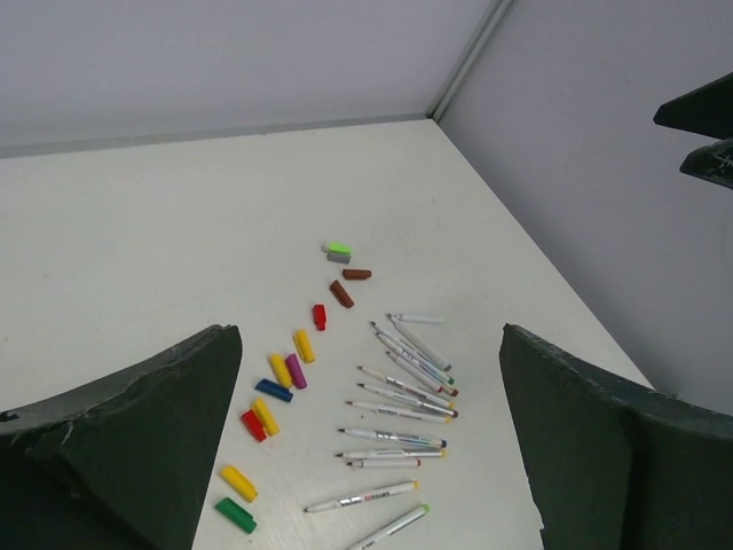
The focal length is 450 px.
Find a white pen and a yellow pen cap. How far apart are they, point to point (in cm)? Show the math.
White pen: at (370, 495), depth ≈ 47.2 cm
Yellow pen cap: at (281, 371), depth ≈ 50.9 cm
Gap across the image ≈ 16.0 cm
Depth gap = 50.9 - 47.2 = 3.7 cm
Straight-line distance = √(gap across the image² + depth gap²) = √(16.0² + 3.7²) = 16.4 cm
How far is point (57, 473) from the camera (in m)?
0.07
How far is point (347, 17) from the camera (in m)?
0.67
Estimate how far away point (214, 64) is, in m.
0.61
